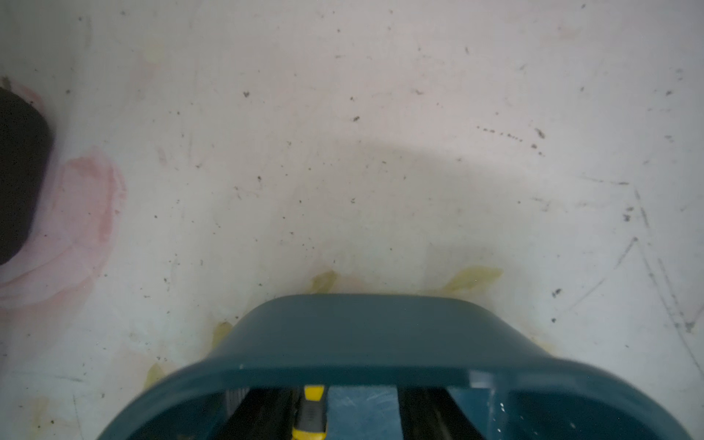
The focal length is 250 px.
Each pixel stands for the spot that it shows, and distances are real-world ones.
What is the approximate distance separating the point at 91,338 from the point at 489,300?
0.204 metres

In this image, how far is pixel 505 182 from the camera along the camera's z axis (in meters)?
0.117

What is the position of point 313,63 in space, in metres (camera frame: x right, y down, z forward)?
(-0.015, -0.063, 0.111)

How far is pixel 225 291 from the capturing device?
0.123 m

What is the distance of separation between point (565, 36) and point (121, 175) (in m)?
0.213

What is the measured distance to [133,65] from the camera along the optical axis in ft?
0.365

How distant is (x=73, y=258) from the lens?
0.122 metres

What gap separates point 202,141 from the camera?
0.115 meters

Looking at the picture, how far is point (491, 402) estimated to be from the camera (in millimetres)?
127

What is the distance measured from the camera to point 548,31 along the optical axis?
0.360ft

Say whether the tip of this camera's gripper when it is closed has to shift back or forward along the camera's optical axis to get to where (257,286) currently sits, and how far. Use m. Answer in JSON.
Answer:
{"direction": "forward", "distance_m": 0.027}

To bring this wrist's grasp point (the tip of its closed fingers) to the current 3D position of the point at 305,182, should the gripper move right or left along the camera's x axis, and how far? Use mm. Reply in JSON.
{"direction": "left", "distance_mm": 20}

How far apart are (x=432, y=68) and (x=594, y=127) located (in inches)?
3.15

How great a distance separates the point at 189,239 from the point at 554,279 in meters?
0.182

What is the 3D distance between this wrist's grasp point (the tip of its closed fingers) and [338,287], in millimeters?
32

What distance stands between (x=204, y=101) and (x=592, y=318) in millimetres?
215

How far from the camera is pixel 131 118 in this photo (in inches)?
4.49

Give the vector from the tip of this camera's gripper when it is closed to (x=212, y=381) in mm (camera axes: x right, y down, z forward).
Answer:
(-31, -15, -39)

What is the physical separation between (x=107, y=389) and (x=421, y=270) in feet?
0.569

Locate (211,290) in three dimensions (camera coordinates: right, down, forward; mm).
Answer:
(-67, 36, 123)

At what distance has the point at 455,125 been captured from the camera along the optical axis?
0.375ft

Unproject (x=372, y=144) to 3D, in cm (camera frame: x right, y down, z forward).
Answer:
(1.2, -3.1, 11.5)
